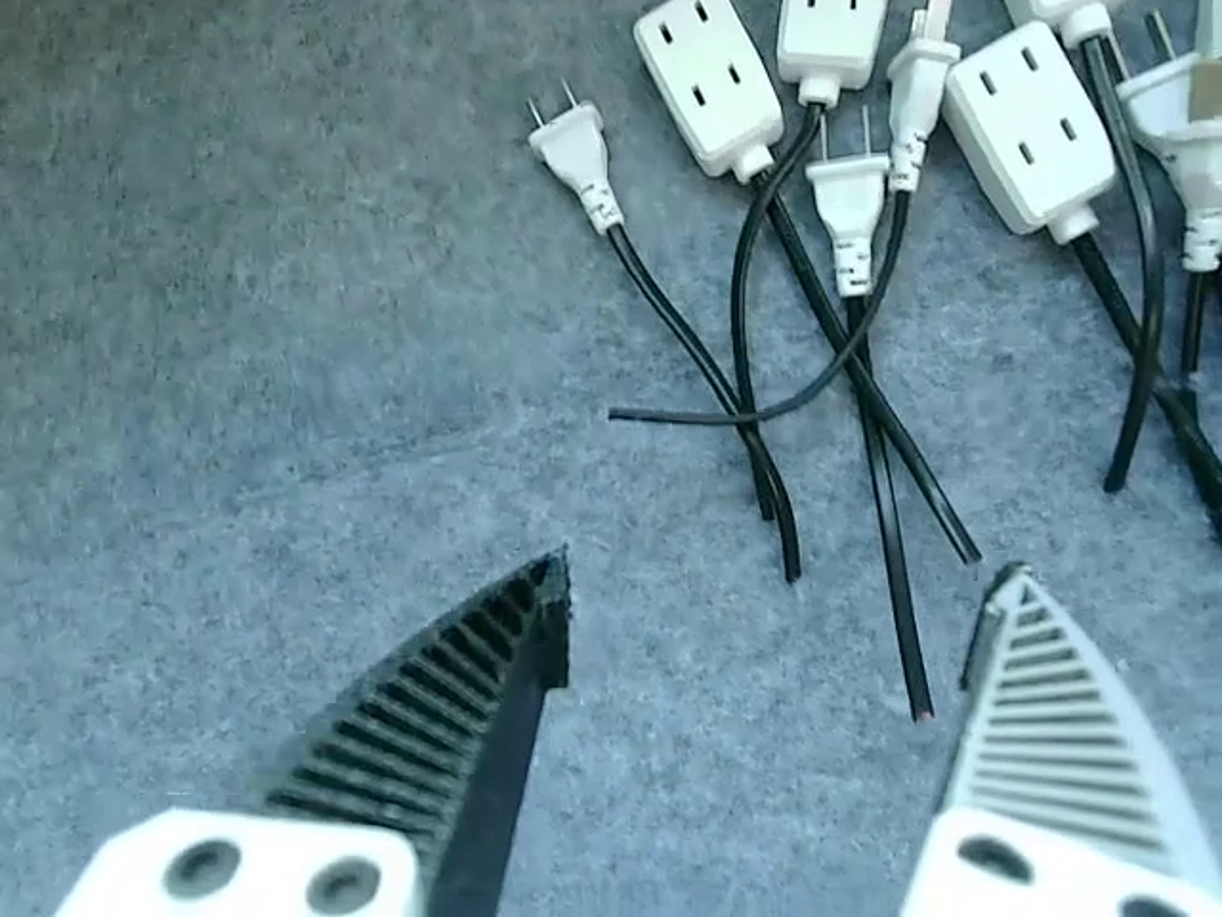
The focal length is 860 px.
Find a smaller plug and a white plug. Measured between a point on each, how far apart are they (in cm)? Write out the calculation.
Smaller plug: at (850, 182), depth ≈ 25.9 cm
White plug: at (701, 58), depth ≈ 26.5 cm
Gap across the image ≈ 5.9 cm
Depth gap = 26.5 - 25.9 = 0.6 cm
Straight-line distance = √(gap across the image² + depth gap²) = √(5.9² + 0.6²) = 5.9 cm
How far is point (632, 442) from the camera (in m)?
0.285
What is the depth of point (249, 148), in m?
0.322
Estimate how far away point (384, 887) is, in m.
0.071
